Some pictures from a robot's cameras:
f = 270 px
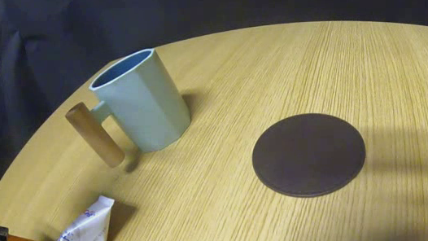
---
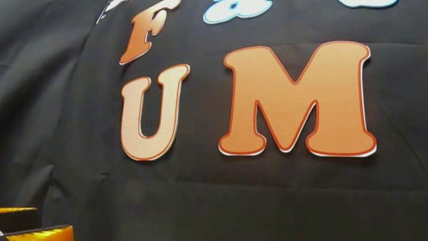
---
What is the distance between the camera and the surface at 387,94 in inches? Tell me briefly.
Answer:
18in, roughly.
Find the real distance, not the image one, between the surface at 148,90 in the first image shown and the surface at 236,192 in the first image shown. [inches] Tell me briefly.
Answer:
It's about 5in.
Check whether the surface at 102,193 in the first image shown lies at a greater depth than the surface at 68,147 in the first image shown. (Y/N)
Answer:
N
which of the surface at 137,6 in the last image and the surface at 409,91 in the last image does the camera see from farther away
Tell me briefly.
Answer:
The surface at 137,6 in the last image, I'd say.
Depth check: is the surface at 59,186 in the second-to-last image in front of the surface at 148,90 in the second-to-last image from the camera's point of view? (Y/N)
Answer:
N
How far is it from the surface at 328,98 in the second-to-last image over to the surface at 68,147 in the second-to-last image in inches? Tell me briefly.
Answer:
The distance is about 15in.
